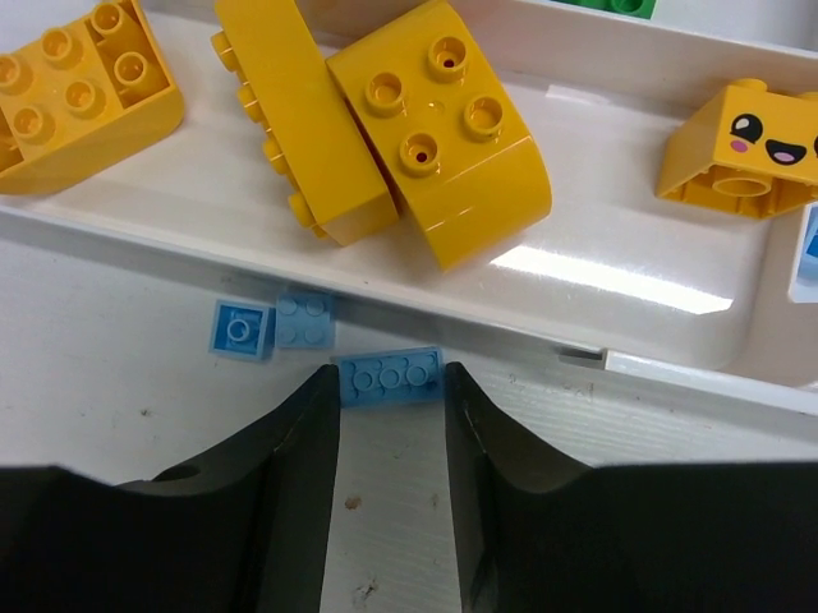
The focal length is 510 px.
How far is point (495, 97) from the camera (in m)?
0.108
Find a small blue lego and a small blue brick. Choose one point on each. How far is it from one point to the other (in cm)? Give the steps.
Small blue lego: at (243, 326), depth ≈ 14.7 cm
Small blue brick: at (396, 377), depth ≈ 14.6 cm
Offset in the image plane ≈ 4.7 cm
Depth offset = 14.7 - 14.6 = 0.1 cm
Total distance = sqrt(offset in the image plane^2 + depth offset^2) = sqrt(4.7^2 + 0.1^2) = 4.7 cm
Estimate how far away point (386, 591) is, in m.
0.150
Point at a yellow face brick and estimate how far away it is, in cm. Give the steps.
Pixel: (447, 133)
Edge pixels: (386, 26), (505, 236)
Span in pixels = sqrt((505 - 386)^2 + (236 - 26)^2) = 241 px
Physical span ≈ 5.7 cm
Depth = focal length * physical span / span in pixels = 510 * 5.7 / 241 = 12.1 cm
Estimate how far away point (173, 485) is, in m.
0.064
